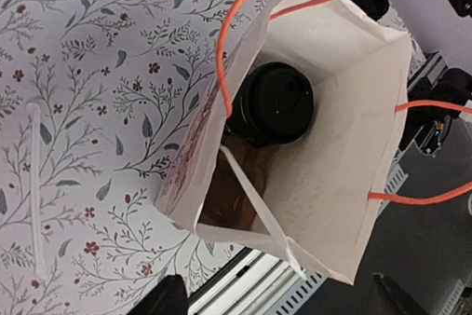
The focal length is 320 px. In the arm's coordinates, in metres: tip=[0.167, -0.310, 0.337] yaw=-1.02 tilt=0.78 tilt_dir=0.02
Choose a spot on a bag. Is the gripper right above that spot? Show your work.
Bag: at (317, 214)
Spot straight below the gripper: (163, 218)
Offset right in the picture ≈ 0.106 m
Offset up in the picture ≈ 0.016 m
Picture right, in the arm's axes = (cos(yaw), sin(yaw)) = (cos(-1.02), sin(-1.02)) = (0.523, -0.852)
Picture up, in the arm's axes = (-sin(yaw), cos(yaw)) = (0.852, 0.523)
Move = offset right · picture right + offset up · picture up = 0.106 · (0.523, -0.852) + 0.016 · (0.852, 0.523) = (0.069, -0.082) m
Goal = tip + move = (0.167, -0.310) + (0.069, -0.082) = (0.236, -0.392) m
Length of the move = √(0.069² + (-0.082)²) = 0.107 m
Lined up (within 0.02 m)? 0.107 ≥ 0.02, so no
